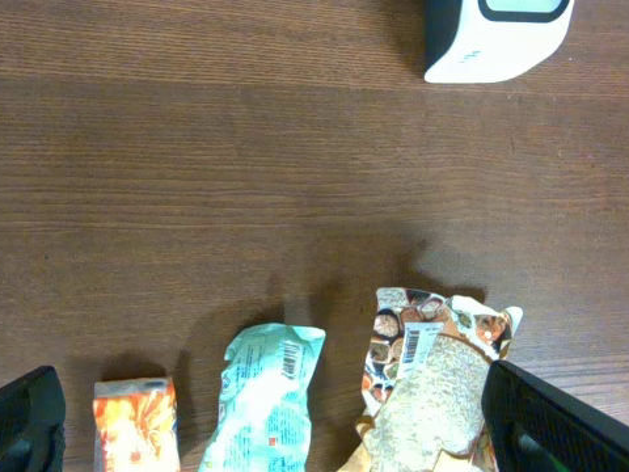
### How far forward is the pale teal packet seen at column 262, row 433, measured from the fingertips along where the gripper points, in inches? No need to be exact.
5 inches

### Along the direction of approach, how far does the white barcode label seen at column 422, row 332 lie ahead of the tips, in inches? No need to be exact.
7 inches

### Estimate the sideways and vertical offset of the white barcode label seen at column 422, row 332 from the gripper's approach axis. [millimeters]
right 105 millimeters / down 124 millimeters

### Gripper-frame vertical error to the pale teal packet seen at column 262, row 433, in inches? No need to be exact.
down 7 inches

